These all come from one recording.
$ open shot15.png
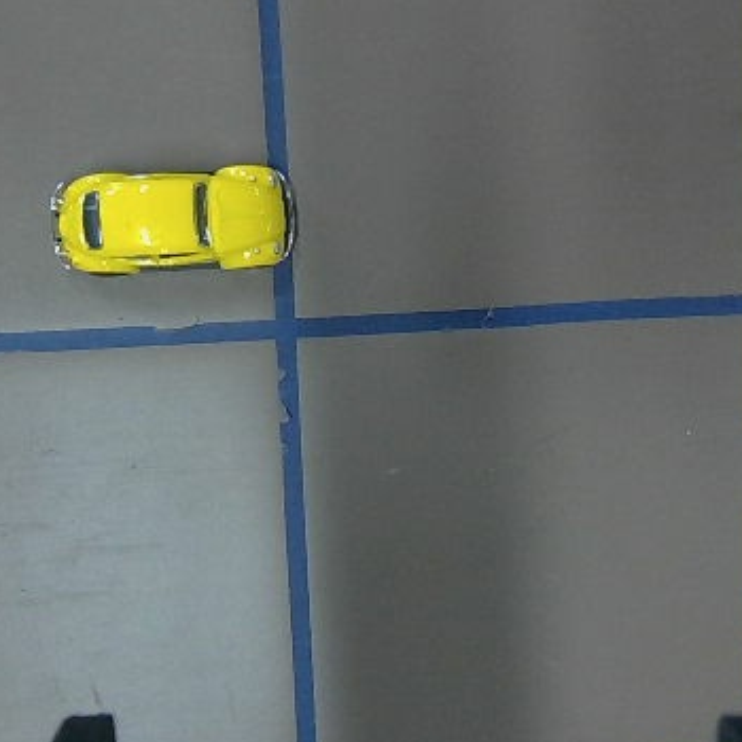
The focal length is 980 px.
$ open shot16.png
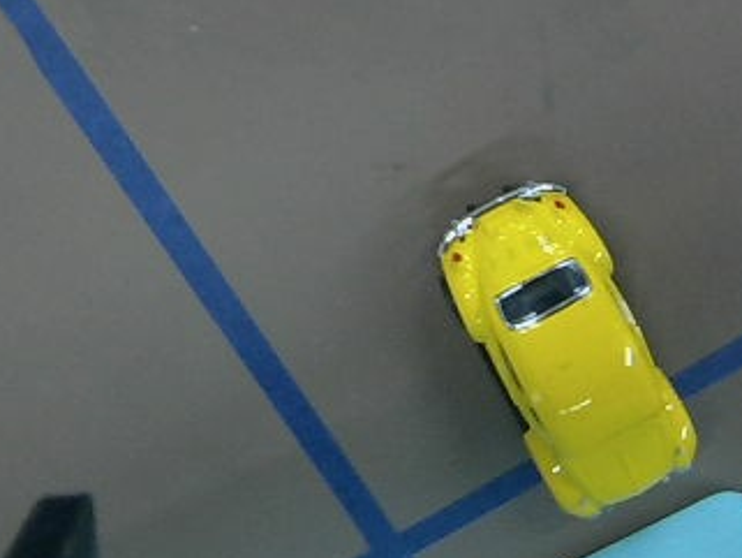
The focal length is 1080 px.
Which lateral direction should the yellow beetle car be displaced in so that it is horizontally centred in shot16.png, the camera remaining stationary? left
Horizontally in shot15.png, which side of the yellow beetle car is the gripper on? right
